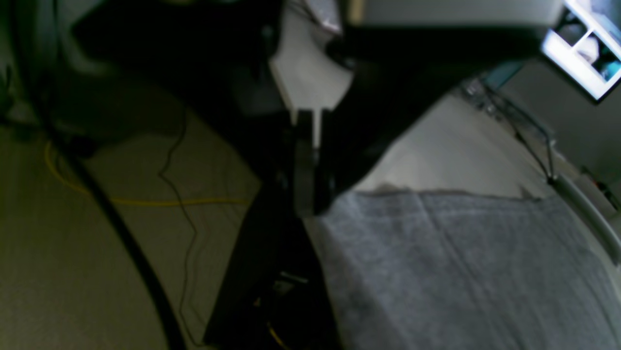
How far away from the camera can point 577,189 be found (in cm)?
55.9

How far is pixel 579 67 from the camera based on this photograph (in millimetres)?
562

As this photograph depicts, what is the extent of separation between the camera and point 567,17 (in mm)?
547

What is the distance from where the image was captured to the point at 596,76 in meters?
0.545

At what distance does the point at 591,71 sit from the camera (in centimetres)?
54.9

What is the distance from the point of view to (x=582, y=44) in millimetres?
544

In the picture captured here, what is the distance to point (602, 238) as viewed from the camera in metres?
0.504

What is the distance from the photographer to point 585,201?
0.539m
